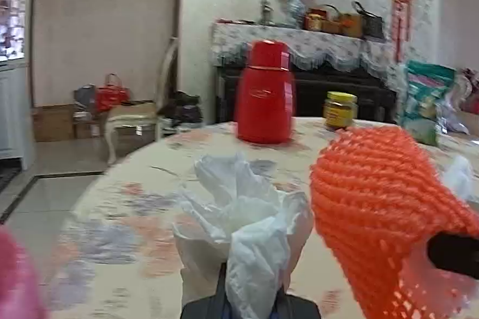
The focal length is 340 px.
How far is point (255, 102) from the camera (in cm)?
73.2
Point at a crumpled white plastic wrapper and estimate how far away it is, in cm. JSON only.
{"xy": [247, 215], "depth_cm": 12.3}
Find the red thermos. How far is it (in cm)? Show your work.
Location: (266, 100)
Endpoints: (237, 92), (294, 92)
Apparent span = 294 - 237 = 57 px
Physical span ~ 13.4 cm
Distance from the camera = focal length * physical span / apparent span = 340 * 13.4 / 57 = 79.9 cm
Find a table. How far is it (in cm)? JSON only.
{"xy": [143, 269], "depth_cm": 30.8}
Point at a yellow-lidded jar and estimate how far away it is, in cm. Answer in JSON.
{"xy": [341, 109], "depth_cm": 90.6}
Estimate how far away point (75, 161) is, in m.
2.913
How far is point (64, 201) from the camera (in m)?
2.142
